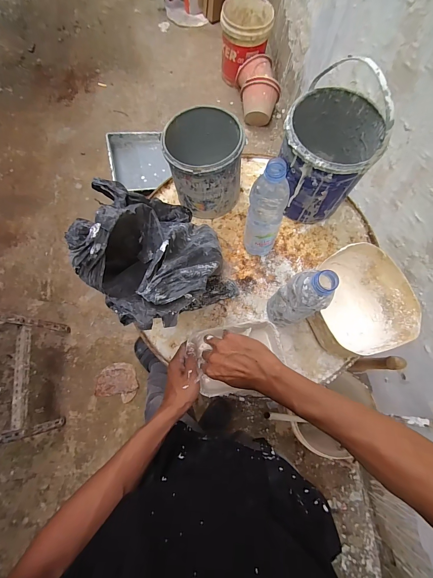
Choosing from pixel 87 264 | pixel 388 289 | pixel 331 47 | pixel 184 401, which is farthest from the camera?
pixel 331 47

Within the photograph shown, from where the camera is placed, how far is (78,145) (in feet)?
6.26

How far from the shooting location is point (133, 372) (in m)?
1.44

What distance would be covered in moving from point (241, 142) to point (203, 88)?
2.01 m

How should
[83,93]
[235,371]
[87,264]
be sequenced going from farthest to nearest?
[83,93]
[235,371]
[87,264]

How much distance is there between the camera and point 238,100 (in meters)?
2.08

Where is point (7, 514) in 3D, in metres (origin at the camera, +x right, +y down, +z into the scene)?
(-0.921, 0.994, 1.255)

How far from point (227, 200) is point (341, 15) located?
51.74 inches

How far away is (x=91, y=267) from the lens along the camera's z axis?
349 mm

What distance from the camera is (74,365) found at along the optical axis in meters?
1.46

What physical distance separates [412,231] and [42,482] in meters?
1.80

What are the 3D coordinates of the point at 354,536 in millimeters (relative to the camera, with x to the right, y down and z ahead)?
(632, 1131, 1302)

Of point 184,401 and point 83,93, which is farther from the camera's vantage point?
point 83,93

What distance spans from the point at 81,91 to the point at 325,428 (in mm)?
2626

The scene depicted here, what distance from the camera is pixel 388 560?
1.21 metres

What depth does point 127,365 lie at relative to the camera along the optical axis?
4.788ft

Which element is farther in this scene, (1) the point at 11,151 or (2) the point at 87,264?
(1) the point at 11,151

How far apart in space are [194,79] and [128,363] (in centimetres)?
210.3

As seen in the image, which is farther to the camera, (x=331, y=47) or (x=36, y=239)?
(x=36, y=239)

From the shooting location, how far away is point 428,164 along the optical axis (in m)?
0.84

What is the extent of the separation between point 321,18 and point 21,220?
1.95 m

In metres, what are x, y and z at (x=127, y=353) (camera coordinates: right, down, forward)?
(-0.472, 0.338, 1.506)

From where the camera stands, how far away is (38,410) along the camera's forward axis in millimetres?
1375
